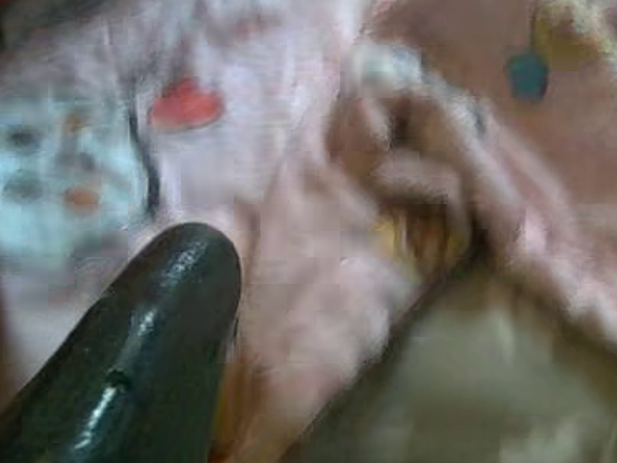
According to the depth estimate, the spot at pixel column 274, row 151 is 43.4 centimetres from the camera.
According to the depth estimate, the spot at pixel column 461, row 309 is 34.1 centimetres from the camera.
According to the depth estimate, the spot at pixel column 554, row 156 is 39.3 centimetres from the camera.
